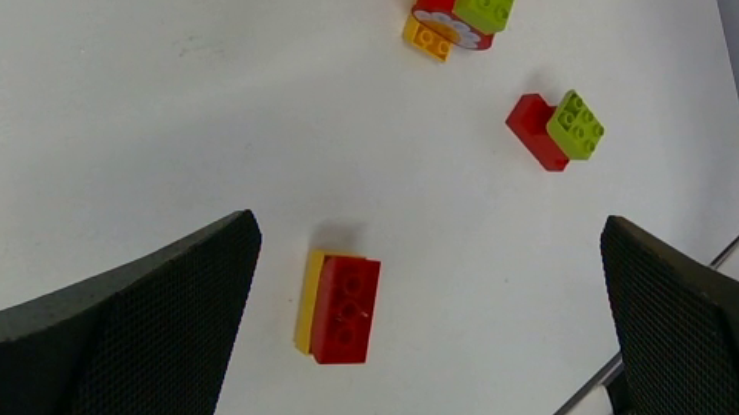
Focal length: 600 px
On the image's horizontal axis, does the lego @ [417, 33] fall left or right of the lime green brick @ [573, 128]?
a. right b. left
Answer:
b
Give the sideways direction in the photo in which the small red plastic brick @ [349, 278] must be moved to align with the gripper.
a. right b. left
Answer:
a
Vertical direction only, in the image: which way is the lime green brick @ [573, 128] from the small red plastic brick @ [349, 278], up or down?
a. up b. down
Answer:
a
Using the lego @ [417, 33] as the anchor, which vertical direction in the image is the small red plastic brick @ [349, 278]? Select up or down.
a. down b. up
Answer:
a
